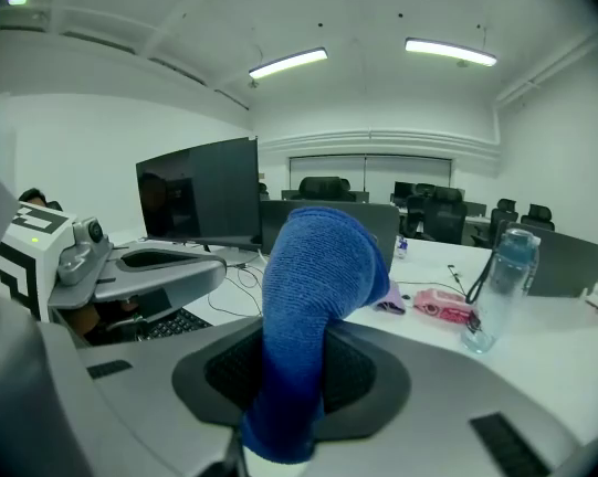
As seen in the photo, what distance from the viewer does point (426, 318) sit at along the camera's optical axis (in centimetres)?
34.4

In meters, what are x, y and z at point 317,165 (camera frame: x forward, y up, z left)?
(3.573, 1.657, -0.433)

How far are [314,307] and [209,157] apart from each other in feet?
1.922

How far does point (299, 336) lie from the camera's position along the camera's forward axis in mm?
76

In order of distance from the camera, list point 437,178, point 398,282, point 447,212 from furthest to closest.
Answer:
point 437,178 → point 447,212 → point 398,282

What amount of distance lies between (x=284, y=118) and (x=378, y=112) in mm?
1996

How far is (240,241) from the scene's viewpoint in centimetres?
56.0

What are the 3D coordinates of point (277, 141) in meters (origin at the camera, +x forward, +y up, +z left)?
(3.128, 1.993, 0.420)

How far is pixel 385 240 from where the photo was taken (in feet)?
1.656

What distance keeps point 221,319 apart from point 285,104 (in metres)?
4.236

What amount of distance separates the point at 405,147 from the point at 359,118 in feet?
3.375

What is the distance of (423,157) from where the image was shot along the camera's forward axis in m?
2.645

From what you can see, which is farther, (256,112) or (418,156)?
(256,112)

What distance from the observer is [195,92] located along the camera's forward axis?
2137mm

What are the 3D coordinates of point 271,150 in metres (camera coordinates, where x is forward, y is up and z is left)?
(3.601, 2.061, 0.636)

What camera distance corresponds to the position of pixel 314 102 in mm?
2889

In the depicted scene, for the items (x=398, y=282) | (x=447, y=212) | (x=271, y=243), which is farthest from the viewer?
(x=447, y=212)

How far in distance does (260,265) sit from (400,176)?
11.297 feet

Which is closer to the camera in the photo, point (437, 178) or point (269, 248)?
point (269, 248)

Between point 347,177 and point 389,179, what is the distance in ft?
2.843

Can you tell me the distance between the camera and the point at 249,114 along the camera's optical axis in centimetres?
352.7

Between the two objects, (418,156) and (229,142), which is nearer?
(229,142)

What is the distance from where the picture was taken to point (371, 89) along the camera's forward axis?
237.2 cm
